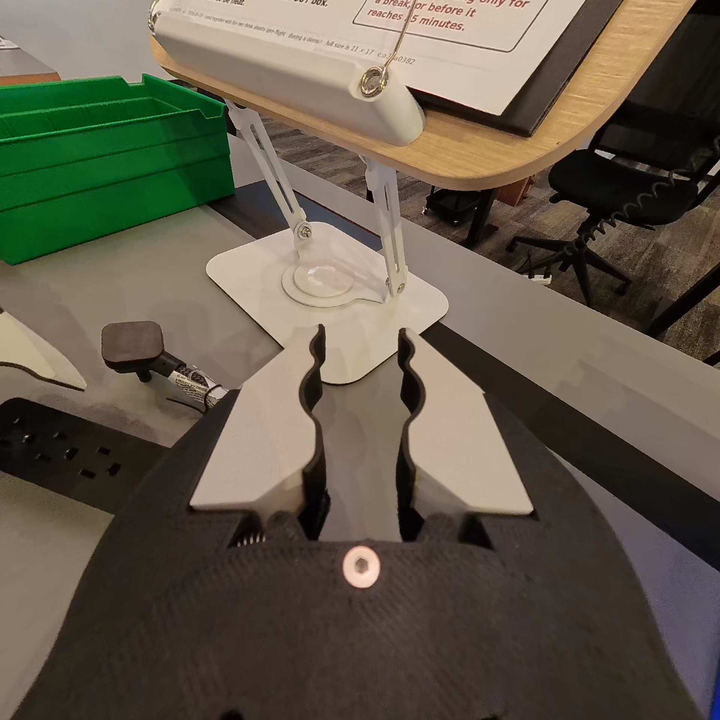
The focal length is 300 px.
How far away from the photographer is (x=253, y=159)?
0.53 meters

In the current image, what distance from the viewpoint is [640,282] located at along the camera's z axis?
1.75m

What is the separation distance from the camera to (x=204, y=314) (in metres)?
0.28

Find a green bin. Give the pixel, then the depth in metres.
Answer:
(105, 163), 0.313 metres

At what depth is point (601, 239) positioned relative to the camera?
2.06 m

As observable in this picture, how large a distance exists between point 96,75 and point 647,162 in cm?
535.0

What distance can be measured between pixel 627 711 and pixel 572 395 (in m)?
0.25

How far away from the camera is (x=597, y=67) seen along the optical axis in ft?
0.33

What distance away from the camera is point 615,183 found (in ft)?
4.08

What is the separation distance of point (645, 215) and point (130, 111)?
5.165ft

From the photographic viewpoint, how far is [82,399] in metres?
0.22

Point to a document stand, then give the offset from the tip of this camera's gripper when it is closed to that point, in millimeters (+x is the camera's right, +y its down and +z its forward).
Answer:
(327,296), offset (-32, -47, 141)

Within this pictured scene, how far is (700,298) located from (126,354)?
1.95 metres

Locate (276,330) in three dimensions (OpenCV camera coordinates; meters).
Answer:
(-0.074, -0.026, 0.270)

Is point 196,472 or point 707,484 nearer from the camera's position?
point 196,472

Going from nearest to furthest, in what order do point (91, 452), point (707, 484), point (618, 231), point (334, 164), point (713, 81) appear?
point (91, 452), point (707, 484), point (713, 81), point (618, 231), point (334, 164)

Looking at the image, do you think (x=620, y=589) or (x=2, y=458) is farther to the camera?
(x=2, y=458)

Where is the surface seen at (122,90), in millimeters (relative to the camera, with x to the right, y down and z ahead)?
(-339, -385, 431)

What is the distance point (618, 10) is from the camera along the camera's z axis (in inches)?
3.90
